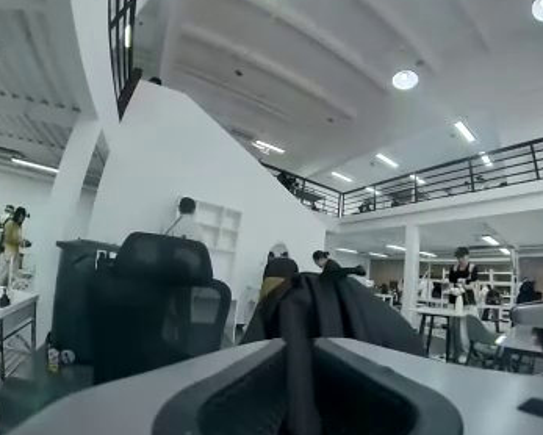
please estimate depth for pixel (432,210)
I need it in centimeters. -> Roughly 400.5 centimeters
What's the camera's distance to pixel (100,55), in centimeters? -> Roughly 164.0 centimeters
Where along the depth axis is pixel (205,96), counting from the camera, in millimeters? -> Roughly 6354 millimeters
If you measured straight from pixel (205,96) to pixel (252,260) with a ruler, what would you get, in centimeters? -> Roughly 522.2 centimeters
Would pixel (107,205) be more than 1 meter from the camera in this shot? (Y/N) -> Y
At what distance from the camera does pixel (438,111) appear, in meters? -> Roughly 4.847 meters
